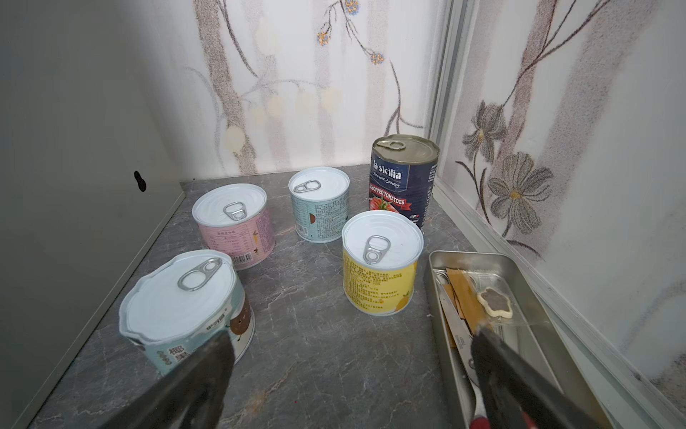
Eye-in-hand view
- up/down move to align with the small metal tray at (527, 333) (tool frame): Down: 10.2 centimetres.
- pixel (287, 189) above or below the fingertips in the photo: Above.
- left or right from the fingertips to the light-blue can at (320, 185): Left.
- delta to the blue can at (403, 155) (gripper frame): Right: 5.8 centimetres, up: 1.7 centimetres, forward: 18.9 centimetres.
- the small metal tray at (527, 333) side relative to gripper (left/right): Right.
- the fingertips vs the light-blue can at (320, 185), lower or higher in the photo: Lower.
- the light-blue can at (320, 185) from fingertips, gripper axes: Left: 3.6 centimetres, down: 2.5 centimetres, forward: 21.4 centimetres.
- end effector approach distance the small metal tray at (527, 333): 8.0 centimetres.
